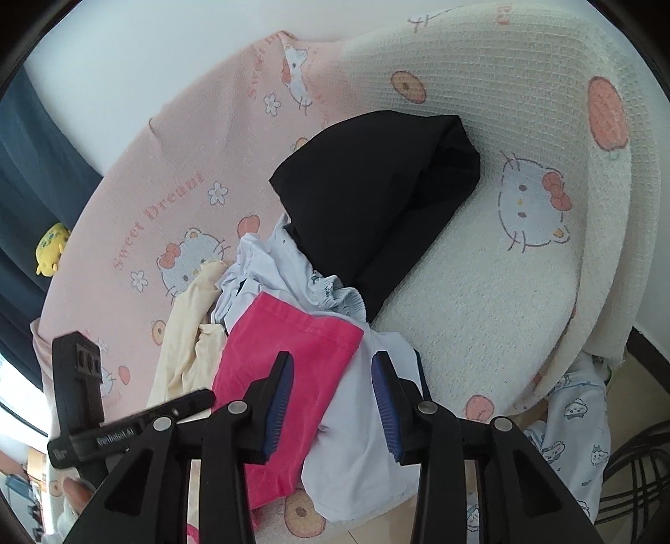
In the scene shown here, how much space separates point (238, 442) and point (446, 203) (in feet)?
0.930

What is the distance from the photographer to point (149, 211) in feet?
1.565

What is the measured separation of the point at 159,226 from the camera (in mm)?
495

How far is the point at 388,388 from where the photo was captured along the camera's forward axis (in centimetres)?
8.5

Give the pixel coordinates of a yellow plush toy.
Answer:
(51, 247)

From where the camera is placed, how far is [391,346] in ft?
0.680

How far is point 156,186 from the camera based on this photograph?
46.5 centimetres

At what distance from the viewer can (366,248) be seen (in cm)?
25.2

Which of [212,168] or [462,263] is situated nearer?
[462,263]

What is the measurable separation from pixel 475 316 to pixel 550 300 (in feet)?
0.253

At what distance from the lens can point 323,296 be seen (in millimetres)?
254

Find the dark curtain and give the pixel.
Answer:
[38, 176]

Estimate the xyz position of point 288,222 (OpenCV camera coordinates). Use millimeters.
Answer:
(-69, -96, 372)

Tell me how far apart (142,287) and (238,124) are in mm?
455

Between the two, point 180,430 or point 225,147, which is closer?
point 180,430

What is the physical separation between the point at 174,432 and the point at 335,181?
0.261 metres

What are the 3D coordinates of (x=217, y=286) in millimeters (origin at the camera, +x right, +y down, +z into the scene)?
(-231, -2, 473)

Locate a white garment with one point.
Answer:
[364, 440]

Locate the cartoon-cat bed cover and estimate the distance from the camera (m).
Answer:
(482, 293), 0.215 m

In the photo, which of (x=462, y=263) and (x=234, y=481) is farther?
(x=462, y=263)

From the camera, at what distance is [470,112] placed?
211 mm
